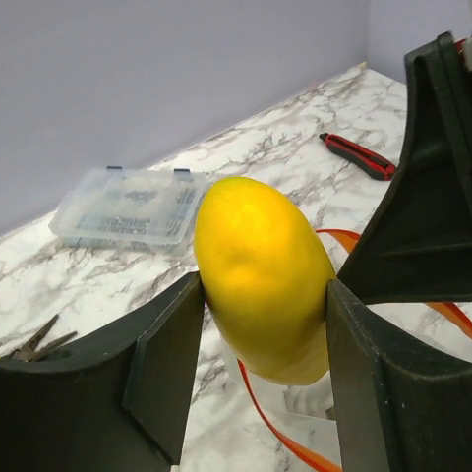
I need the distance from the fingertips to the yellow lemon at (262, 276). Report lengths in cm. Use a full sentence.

The yellow lemon at (262, 276) sits 2.0 centimetres from the gripper's fingertips.

